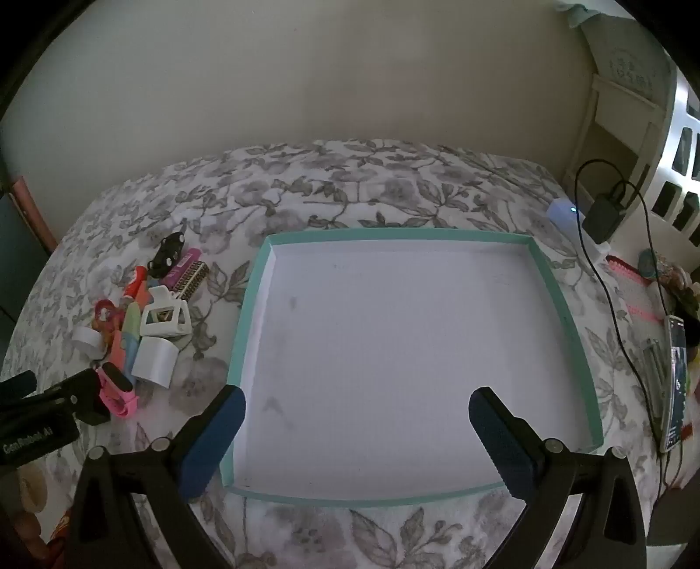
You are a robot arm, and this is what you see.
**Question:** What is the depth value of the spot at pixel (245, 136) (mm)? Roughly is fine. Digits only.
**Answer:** 469

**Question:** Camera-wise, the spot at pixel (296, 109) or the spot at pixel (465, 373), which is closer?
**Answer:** spot at pixel (465, 373)

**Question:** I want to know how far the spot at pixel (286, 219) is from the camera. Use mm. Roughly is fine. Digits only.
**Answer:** 305

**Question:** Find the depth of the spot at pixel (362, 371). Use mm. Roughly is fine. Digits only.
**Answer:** 204

